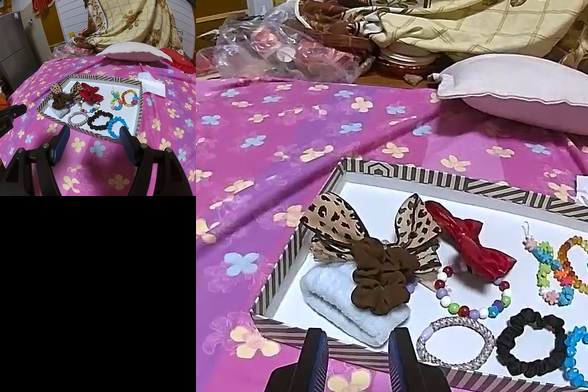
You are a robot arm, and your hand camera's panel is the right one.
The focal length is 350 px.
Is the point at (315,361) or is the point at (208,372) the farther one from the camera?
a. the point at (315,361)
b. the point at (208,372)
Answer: b
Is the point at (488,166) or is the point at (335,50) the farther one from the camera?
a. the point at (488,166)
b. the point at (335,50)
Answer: b
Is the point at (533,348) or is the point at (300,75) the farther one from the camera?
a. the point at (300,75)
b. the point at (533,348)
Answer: a
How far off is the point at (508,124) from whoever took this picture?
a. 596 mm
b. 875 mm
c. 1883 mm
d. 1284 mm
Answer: a
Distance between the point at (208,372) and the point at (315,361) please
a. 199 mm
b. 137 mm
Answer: a
